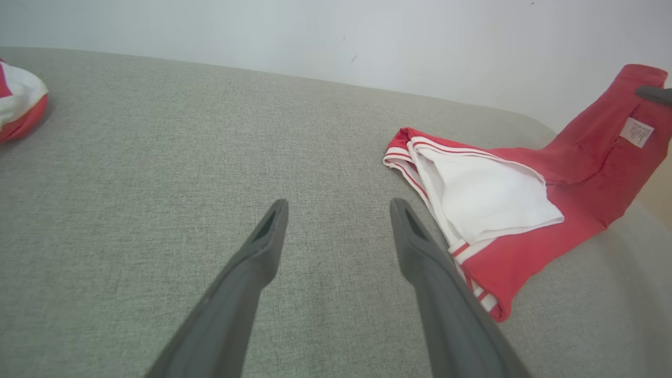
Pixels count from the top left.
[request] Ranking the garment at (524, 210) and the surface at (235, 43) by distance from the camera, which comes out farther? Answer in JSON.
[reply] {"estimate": "surface at (235, 43)"}
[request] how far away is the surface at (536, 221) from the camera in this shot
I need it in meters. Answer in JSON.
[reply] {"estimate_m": 0.259}
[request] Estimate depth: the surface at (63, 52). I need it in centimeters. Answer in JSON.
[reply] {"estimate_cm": 29.8}
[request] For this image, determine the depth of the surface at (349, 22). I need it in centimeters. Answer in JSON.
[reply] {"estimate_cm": 50.6}
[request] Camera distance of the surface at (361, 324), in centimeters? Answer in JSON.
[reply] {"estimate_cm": 16.7}
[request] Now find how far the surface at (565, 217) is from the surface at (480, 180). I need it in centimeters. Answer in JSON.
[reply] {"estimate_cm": 12.7}
